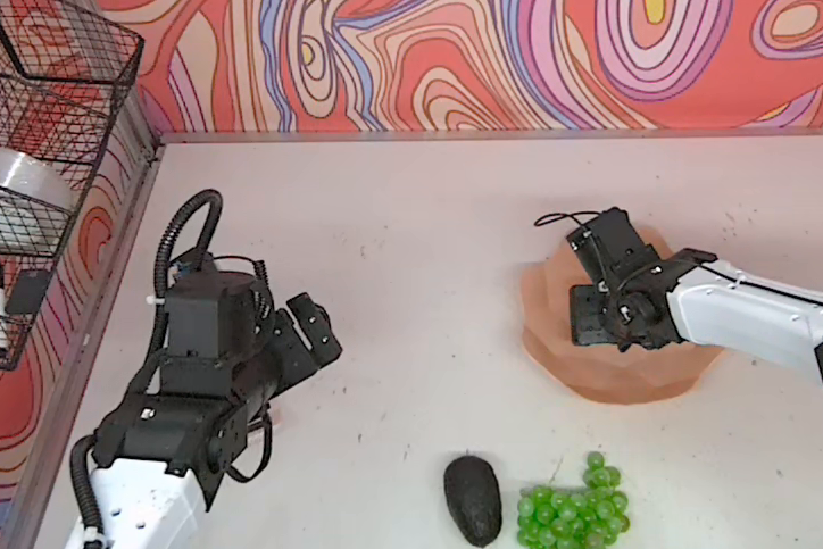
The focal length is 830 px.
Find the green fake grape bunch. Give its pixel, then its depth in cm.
(559, 529), 80.5 cm
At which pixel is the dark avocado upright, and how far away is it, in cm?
(473, 495), 84.0 cm
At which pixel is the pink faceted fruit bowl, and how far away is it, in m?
(607, 372), 0.991 m
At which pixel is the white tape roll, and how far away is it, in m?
(26, 184), 0.737 m
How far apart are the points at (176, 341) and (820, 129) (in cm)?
102.5
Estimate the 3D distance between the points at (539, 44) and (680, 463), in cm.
59.1
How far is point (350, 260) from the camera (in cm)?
110.8
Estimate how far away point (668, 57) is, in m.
1.188
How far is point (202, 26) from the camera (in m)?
1.126
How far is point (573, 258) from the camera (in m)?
1.037
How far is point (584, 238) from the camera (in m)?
0.823
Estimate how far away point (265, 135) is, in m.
1.274
